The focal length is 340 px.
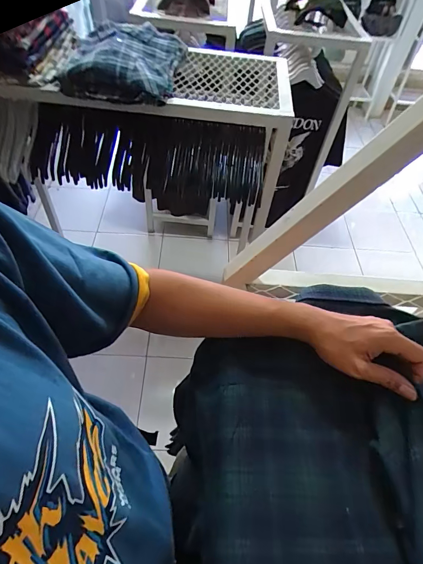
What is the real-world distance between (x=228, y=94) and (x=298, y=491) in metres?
0.94

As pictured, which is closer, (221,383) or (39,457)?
(39,457)

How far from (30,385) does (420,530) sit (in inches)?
14.30

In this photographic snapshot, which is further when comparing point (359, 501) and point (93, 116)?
point (93, 116)

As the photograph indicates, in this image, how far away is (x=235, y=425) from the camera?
0.39 metres

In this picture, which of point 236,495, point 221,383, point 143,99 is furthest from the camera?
point 143,99

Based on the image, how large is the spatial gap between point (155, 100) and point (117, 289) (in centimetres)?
63.3

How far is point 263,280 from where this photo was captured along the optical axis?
540 millimetres

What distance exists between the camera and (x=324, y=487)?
36.8cm

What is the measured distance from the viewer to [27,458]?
0.22m

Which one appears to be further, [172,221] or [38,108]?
[172,221]

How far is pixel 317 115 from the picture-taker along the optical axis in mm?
1544

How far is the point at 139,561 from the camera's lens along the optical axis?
1.028 feet

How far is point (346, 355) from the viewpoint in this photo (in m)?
0.39

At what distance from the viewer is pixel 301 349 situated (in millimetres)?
440

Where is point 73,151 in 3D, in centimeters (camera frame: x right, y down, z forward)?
(-44.6, -42.2, 111.5)

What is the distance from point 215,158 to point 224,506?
3.059 ft

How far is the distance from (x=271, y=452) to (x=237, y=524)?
0.08 metres

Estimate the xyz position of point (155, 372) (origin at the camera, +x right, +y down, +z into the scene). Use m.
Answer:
(-0.257, 0.413, 1.567)

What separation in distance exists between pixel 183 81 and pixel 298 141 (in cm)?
84.7

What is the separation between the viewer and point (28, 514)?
0.711 feet

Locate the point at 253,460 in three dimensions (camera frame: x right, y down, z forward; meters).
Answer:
(0.046, 0.196, 0.378)

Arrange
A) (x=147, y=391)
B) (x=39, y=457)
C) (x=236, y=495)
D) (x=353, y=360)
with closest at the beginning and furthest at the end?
(x=39, y=457) < (x=236, y=495) < (x=353, y=360) < (x=147, y=391)
